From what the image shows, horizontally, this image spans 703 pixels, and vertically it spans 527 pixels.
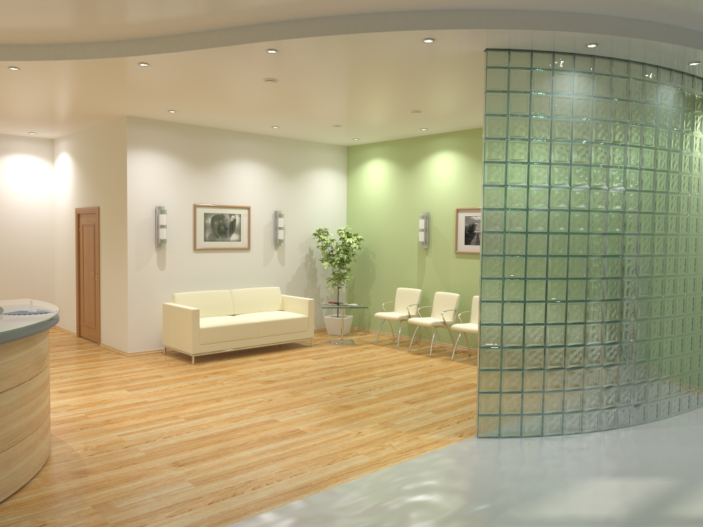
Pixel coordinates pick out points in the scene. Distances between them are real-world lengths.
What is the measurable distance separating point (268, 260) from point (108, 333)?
2.71m

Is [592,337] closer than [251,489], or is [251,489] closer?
[251,489]

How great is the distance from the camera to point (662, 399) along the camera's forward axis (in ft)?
19.4

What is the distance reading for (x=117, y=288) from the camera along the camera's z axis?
8774 mm

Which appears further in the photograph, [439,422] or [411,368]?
[411,368]

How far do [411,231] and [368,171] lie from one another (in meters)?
1.48

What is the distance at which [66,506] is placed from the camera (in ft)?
12.9

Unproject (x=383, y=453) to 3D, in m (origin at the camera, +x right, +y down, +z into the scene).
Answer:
(0.26, 1.54, 4.92)

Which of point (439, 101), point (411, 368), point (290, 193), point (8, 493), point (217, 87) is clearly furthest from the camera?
point (290, 193)

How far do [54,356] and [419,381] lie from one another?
5.09m

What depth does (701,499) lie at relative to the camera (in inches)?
164

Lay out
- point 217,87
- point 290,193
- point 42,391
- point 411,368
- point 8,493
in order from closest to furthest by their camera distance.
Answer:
1. point 8,493
2. point 42,391
3. point 217,87
4. point 411,368
5. point 290,193

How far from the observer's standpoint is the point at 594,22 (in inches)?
186

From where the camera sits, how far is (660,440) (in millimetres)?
5322

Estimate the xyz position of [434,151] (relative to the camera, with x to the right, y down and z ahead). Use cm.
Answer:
(132, -178, 964)

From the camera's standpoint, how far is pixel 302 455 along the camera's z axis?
485 cm

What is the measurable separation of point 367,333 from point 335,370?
9.71ft

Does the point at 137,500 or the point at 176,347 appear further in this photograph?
the point at 176,347

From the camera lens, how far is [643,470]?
4647mm

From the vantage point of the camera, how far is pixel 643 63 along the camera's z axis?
217 inches

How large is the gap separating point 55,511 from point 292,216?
7.01 metres

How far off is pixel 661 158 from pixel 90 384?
6488 millimetres

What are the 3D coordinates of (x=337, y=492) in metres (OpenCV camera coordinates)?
(-0.10, 1.57, 4.19)
